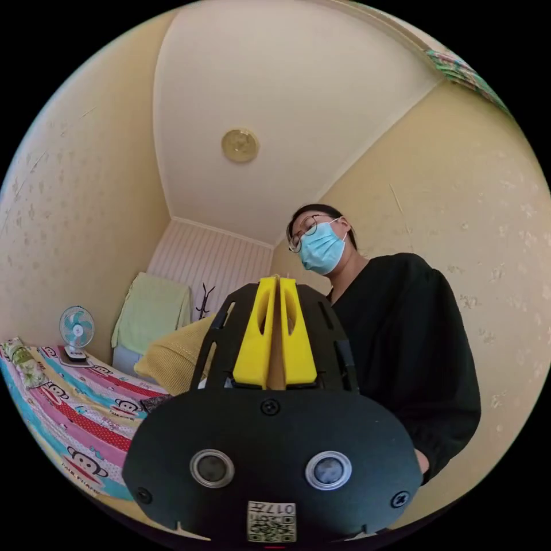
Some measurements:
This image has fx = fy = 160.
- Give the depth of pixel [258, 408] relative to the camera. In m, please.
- 0.046 m
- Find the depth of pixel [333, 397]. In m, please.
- 0.049 m
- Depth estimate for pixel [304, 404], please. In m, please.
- 0.048 m
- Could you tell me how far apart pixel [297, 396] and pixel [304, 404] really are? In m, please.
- 0.004 m
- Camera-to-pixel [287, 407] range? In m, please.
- 0.047 m
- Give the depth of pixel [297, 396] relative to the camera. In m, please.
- 0.050 m
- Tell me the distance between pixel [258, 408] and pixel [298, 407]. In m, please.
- 0.014 m
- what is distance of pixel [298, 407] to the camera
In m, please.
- 0.047 m
